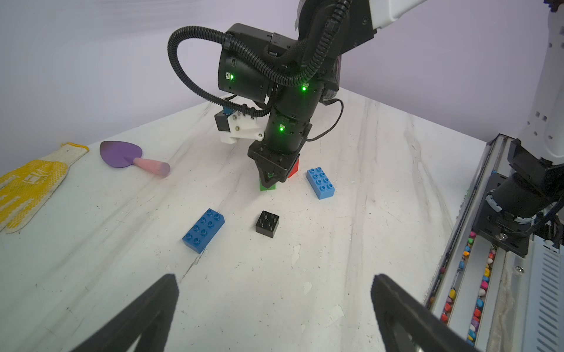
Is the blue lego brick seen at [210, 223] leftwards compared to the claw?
yep

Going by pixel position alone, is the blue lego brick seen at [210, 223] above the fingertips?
Yep.

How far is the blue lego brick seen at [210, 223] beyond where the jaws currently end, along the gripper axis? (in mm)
The blue lego brick seen at [210, 223]: 200 mm.

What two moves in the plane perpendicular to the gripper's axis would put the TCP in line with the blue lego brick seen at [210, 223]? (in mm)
You'd move 115 mm left and 132 mm down.

